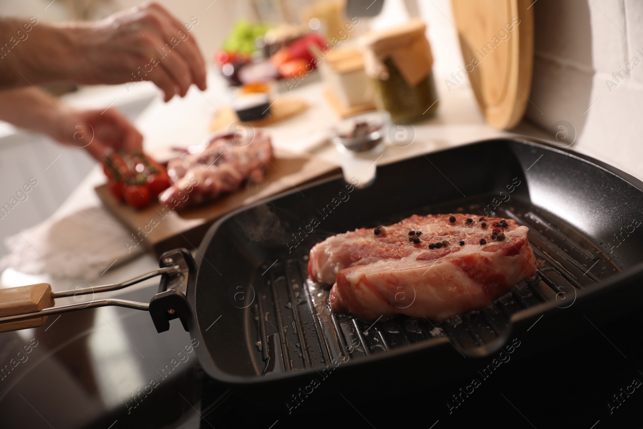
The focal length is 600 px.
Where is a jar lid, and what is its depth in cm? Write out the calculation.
Location: (398, 51)
Opposite edges: (364, 52), (430, 51)
Span in pixels = √((430 − 364)² + (52 − 51)²) = 66 px
Real span ≈ 7.7 cm
Depth = focal length × real span / span in pixels = 600 × 7.7 / 66 = 70.0 cm
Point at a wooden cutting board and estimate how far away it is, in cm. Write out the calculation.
Location: (204, 215)
Opposite edges: (130, 231), (337, 165)
Span in pixels = √((337 − 130)² + (231 − 165)²) = 217 px
Real span ≈ 23.6 cm
Depth = focal length × real span / span in pixels = 600 × 23.6 / 217 = 65.3 cm
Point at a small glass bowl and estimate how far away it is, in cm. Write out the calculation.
Location: (361, 132)
Opposite edges: (330, 140), (390, 123)
Span in pixels = √((390 − 330)² + (140 − 123)²) = 62 px
Real span ≈ 7.2 cm
Depth = focal length × real span / span in pixels = 600 × 7.2 / 62 = 69.7 cm
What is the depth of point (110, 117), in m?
0.826
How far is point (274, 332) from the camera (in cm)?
46.9
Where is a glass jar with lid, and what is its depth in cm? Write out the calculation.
Location: (401, 70)
Opposite edges: (391, 28), (413, 120)
Span in pixels = √((413 − 391)² + (120 − 28)²) = 95 px
Real span ≈ 11.2 cm
Depth = focal length × real span / span in pixels = 600 × 11.2 / 95 = 70.7 cm
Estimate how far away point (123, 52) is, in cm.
57.1
